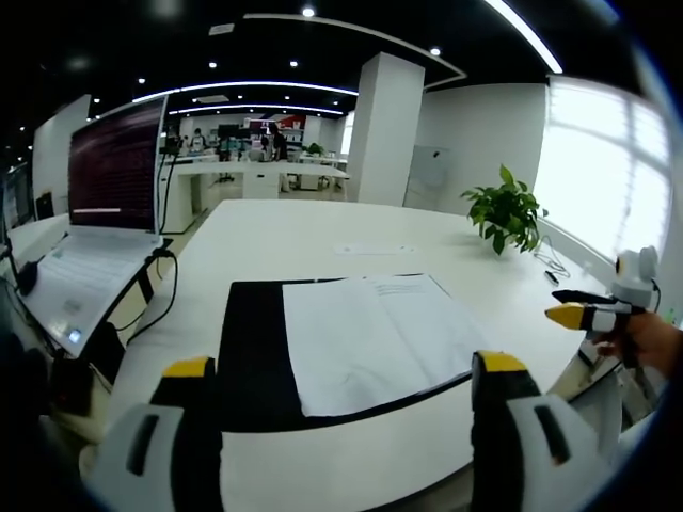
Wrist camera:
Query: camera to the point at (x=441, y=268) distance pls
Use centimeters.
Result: Somewhere near 63.8 cm.
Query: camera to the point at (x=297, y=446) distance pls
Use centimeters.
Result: Somewhere near 18.3 cm.
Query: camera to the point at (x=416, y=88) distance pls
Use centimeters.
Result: Somewhere near 234.5 cm.
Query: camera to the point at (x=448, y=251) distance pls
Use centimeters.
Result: Somewhere near 77.5 cm.
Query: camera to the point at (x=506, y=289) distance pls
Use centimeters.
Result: Somewhere near 56.7 cm.
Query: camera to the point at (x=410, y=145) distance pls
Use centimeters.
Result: Somewhere near 277.5 cm.
